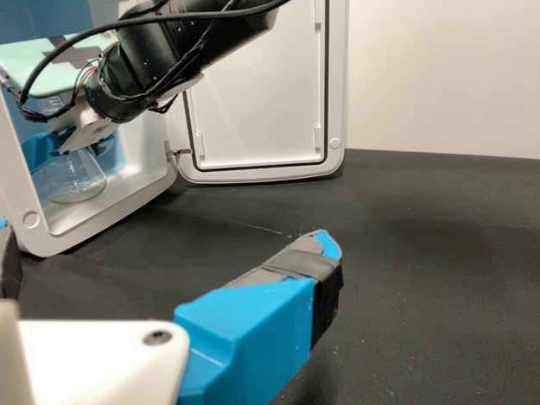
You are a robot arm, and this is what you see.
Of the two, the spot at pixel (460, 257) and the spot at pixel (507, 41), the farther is the spot at pixel (507, 41).
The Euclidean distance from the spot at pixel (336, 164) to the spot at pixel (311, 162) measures 4.1 centimeters.
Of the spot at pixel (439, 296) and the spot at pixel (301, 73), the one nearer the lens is the spot at pixel (439, 296).
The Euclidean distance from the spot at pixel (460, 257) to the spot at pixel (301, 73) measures 33.5 centimeters.
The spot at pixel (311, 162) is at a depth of 62.0 centimeters.
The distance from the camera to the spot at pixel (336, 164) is 62.2 centimeters.
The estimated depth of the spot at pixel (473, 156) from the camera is 68.9 centimeters.
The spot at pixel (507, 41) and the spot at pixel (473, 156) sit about 18.7 centimeters from each other.
